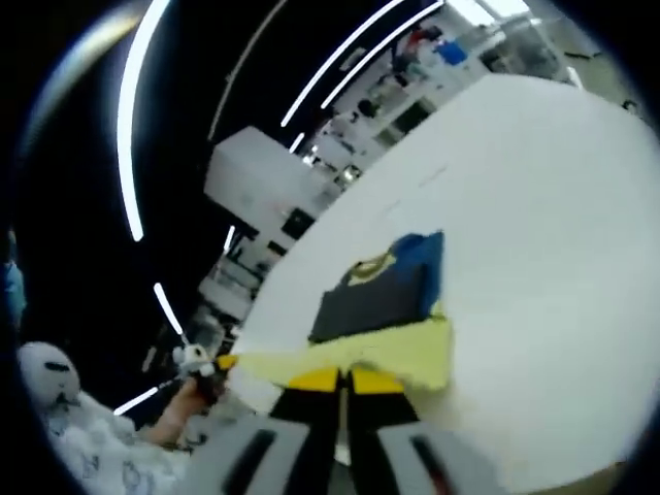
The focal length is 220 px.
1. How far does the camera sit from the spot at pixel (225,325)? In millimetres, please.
5173 millimetres
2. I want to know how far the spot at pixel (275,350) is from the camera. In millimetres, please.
660 millimetres
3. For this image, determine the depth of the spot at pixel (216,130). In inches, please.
92.5 inches
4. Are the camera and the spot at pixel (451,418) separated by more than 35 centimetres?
nope
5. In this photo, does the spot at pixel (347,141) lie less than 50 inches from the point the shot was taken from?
nope
